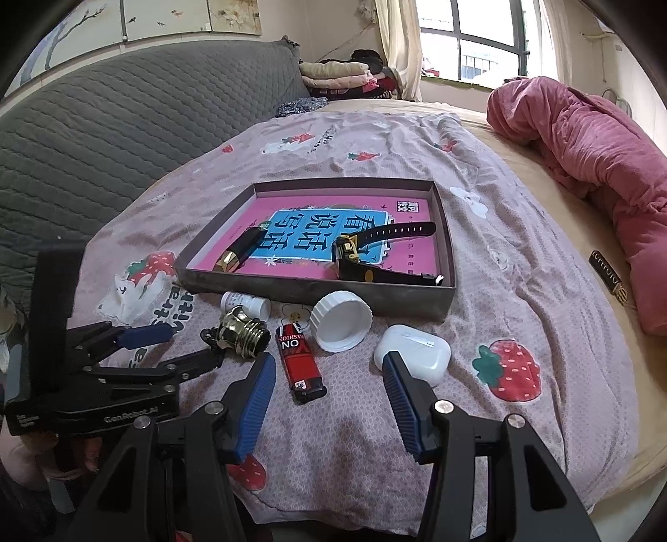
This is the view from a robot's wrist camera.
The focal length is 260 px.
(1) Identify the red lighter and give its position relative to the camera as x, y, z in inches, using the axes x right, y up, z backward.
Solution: (-0.8, -2.5, -7.1)
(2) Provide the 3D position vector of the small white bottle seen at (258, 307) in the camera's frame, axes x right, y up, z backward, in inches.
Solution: (-2.6, -0.6, -9.0)
